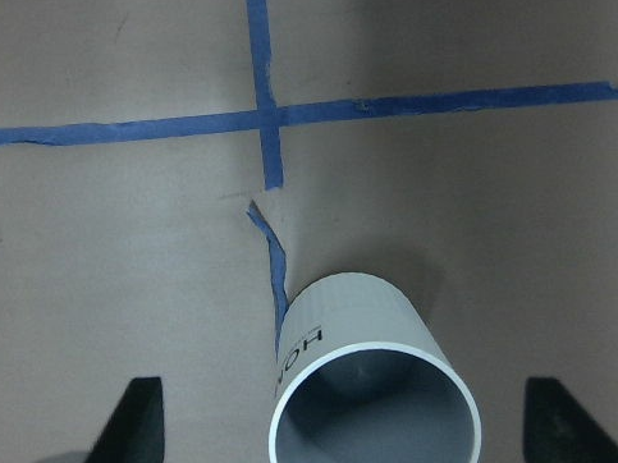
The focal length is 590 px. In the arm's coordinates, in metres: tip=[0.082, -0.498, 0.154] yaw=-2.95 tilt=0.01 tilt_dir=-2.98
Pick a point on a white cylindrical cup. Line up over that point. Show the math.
White cylindrical cup: at (372, 407)
Spot straight below the gripper: (317, 254)
Gap right in the picture ≈ 0.027 m
Gap up in the picture ≈ -0.080 m
Picture right, in the arm's axes = (cos(yaw), sin(yaw)) = (cos(-2.95), sin(-2.95)) = (-0.982, -0.190)
Picture up, in the arm's axes = (-sin(yaw), cos(yaw)) = (0.190, -0.982)
Move = gap right * picture right + gap up * picture up = 0.027 * (-0.982, -0.190) + (-0.080) * (0.190, -0.982) = (-0.042, 0.073) m
Target = tip + move = (0.082, -0.498) + (-0.042, 0.073) = (0.040, -0.425) m
Length of the move = sqrt((-0.042)^2 + 0.073^2) = 0.084 m
Lined up before moving (within 0.02 m)? 0.084 >= 0.02, so no
